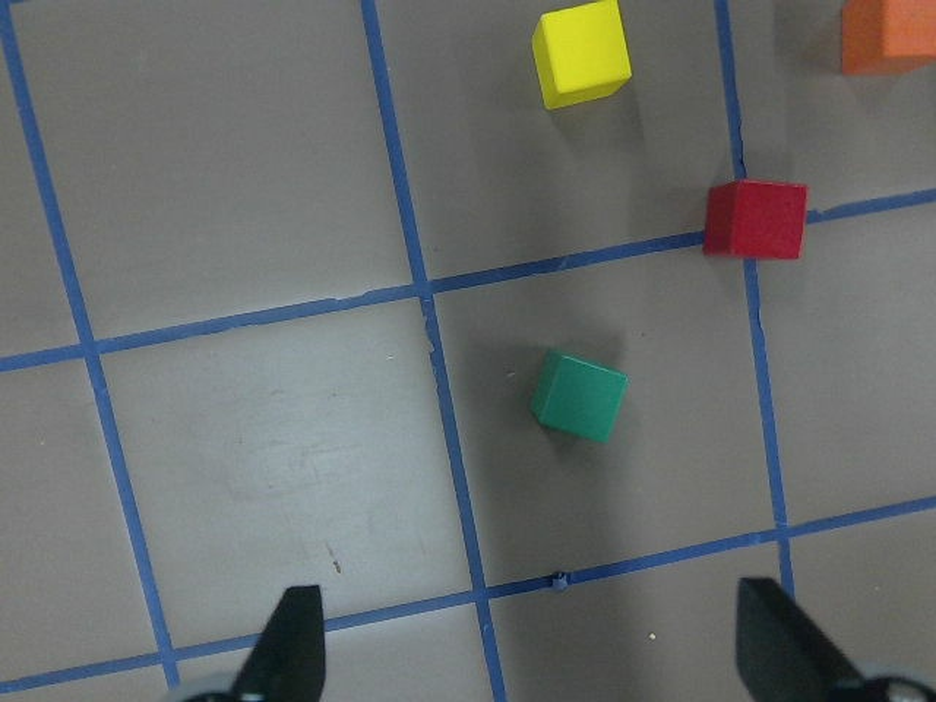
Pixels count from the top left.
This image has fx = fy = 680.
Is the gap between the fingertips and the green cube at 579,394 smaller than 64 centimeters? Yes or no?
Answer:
Yes.
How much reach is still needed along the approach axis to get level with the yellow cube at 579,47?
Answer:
29 centimeters.
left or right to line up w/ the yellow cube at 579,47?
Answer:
Right.
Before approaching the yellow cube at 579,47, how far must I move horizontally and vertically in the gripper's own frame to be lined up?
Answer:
Right 5 centimeters, up 22 centimeters.
